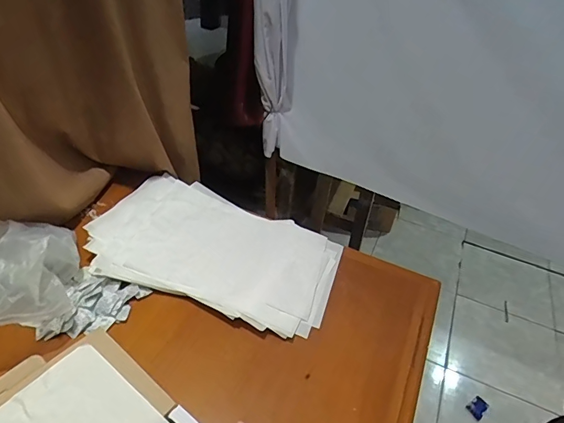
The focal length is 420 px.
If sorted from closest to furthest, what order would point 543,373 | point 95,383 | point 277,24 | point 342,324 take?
point 95,383, point 342,324, point 277,24, point 543,373

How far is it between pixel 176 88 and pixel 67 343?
52.8cm

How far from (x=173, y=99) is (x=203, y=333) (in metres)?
0.488

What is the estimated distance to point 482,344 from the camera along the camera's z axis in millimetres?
1572

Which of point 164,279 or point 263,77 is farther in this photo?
point 263,77

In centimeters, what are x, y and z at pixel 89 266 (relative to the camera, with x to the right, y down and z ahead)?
(-33.8, 9.7, 73.0)

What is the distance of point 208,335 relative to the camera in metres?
0.666

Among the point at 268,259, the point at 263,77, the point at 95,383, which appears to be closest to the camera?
the point at 95,383

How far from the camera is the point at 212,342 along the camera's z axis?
0.659 meters

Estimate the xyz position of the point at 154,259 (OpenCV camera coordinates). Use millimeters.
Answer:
(-230, 86, 749)

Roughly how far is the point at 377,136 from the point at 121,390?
762 millimetres

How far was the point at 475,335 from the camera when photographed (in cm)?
159.5

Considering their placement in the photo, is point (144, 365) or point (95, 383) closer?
point (95, 383)

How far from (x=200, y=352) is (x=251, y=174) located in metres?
1.400

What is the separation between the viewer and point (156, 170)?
92.5cm

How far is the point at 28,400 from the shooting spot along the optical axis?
45.3 centimetres

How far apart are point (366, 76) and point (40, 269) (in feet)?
2.568

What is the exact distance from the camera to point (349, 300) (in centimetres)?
75.1

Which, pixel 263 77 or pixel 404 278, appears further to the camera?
pixel 263 77

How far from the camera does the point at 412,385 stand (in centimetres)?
64.8

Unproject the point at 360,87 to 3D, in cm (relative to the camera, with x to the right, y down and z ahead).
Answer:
(19.5, -31.0, 103.4)

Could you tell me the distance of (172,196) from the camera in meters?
0.886

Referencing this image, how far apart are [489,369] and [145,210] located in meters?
1.339
